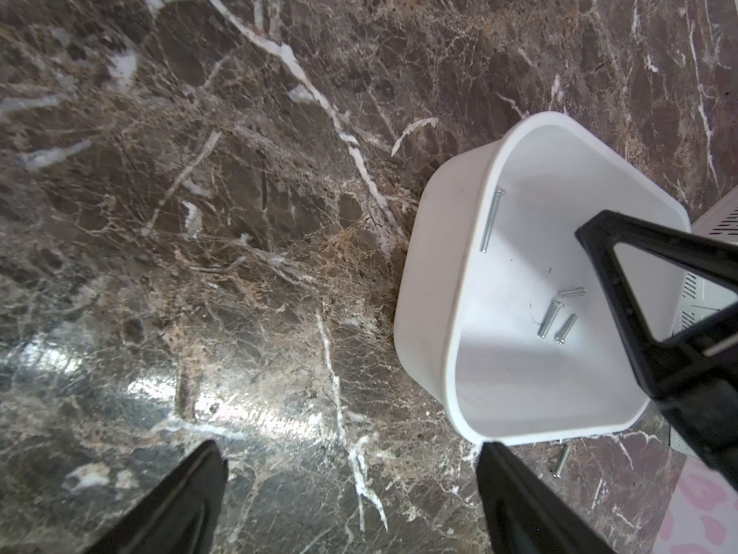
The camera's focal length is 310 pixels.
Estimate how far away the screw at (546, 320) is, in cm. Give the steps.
Actual size ~ 3.3 cm
Edge pixels: (538, 335), (558, 300)
Apparent size = sqrt((558 - 538)**2 + (335 - 300)**2) = 40 px
Distance = focal length * actual size / apparent size = 310 * 3.3 / 40 = 25.6 cm
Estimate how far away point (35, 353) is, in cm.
12.8
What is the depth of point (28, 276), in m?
0.123
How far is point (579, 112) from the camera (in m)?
0.264
